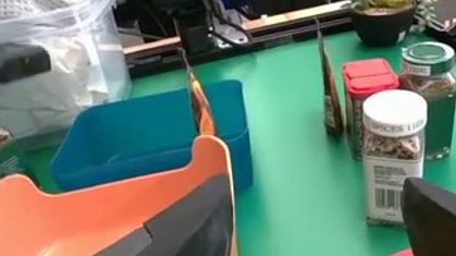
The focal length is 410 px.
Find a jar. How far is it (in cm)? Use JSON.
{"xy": [396, 111], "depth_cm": 28.8}
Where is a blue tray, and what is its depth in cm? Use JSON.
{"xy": [130, 138], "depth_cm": 48.1}
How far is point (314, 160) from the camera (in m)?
0.43
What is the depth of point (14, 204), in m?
0.34
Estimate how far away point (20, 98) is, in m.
0.49
